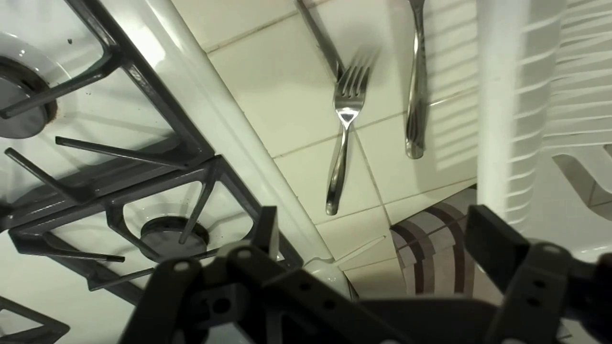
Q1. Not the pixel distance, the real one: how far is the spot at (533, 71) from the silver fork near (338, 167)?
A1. Approx. 201 mm.

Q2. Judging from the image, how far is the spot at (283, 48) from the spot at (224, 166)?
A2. Approx. 134 mm.

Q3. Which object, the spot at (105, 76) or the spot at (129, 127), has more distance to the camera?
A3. The spot at (129, 127).

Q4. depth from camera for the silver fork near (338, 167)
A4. Approx. 339 mm.

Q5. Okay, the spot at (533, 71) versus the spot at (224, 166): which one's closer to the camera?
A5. The spot at (533, 71).

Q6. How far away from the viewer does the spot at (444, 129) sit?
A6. Approx. 324 mm.

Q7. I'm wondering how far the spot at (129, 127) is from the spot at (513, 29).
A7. Approx. 325 mm.

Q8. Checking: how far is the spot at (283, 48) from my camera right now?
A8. Approx. 260 mm.

